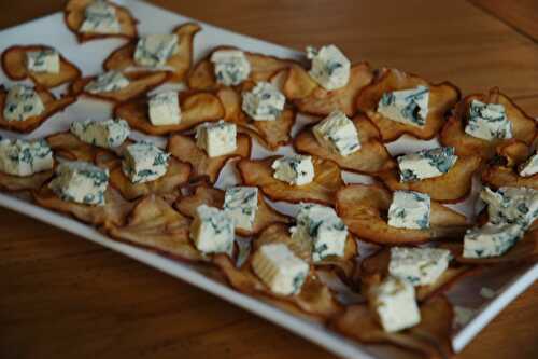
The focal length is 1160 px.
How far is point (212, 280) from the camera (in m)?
0.397
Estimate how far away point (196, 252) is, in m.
0.411
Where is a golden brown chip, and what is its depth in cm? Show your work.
Pixel: (376, 215)
Edges: (336, 206), (464, 232)
Apparent size = √((464 − 336)² + (232 − 206)²) = 131 px
Real size ≈ 5.0 cm
Depth = focal length × real size ÷ apparent size = 1160 × 5.0 ÷ 131 = 44.3 cm
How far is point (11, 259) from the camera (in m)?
0.440
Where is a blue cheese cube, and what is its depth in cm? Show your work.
Pixel: (426, 164)
Edges: (400, 170), (455, 155)
Apparent size = √((455 − 400)² + (170 − 155)²) = 57 px
Real size ≈ 2.3 cm
Depth = focal length × real size ÷ apparent size = 1160 × 2.3 ÷ 57 = 46.8 cm
